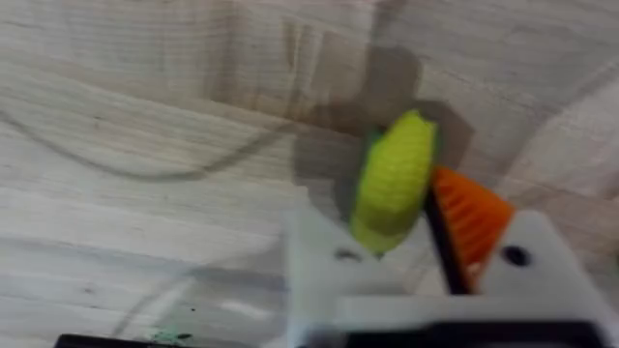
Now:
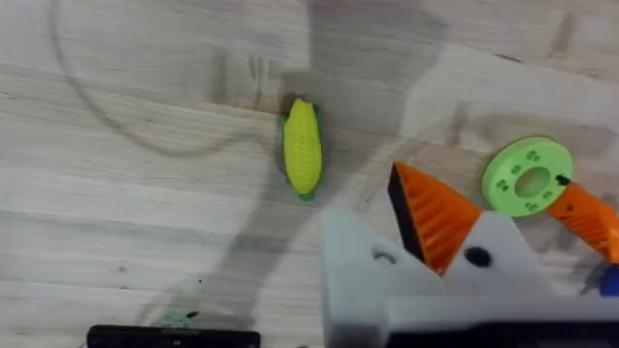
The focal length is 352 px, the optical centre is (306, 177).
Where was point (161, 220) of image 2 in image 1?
[134, 247]
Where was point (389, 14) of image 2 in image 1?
out of view
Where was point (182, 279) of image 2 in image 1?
[168, 306]
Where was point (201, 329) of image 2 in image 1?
out of view
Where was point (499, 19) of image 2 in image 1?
out of view
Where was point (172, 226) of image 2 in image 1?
[151, 254]
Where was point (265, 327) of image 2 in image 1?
out of view
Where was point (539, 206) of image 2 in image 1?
out of view
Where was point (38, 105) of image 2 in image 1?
out of view
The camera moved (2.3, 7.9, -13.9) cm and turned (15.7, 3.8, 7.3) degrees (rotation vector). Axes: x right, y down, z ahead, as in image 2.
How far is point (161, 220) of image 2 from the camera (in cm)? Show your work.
In image 1: (134, 247)
Lens distortion: small
With the camera's turn undone = (134, 247) rotated by (-15.7, -3.8, -7.3) degrees = (101, 388)
Parallax in y = 388 - 220 = 168 px
Pixels from centre = 388 - 177 = 211 px
Depth = (focal length × move down - pixels from centre × move ahead) / parallax = (352 × 7.9 - 211 × (-13.9)) / 168 = (2780.8 - (-2932.9)) / 168 = 5713.7 / 168 = 34.0 cm
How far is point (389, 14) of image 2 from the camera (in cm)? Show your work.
In image 1: out of view, so can't triangulate
Estimated depth ≈ 29.1 cm
